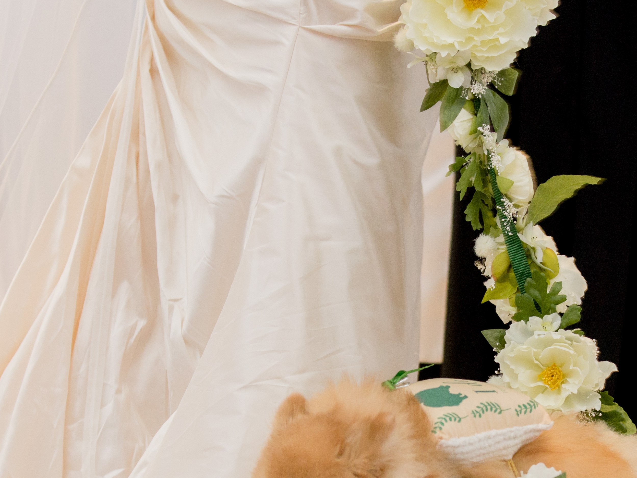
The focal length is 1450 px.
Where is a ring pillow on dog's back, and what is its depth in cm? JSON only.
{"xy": [480, 418], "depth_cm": 134.1}
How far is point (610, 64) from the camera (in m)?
1.970
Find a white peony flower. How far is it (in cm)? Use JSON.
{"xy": [554, 368], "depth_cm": 146.7}
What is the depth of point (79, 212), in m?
1.608
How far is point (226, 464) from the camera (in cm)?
142.2
